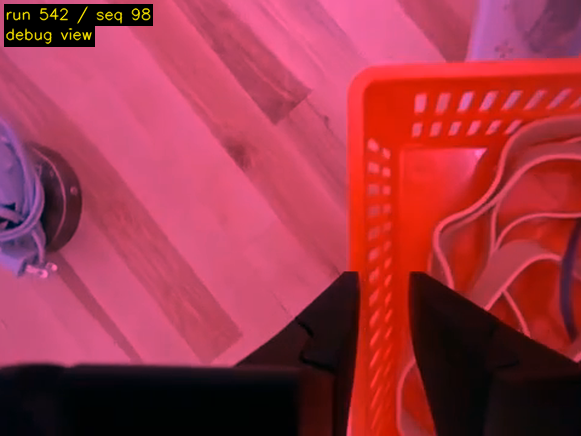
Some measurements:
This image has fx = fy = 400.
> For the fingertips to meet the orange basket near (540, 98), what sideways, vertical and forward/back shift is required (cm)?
right 4.9, up 4.9, forward 3.1
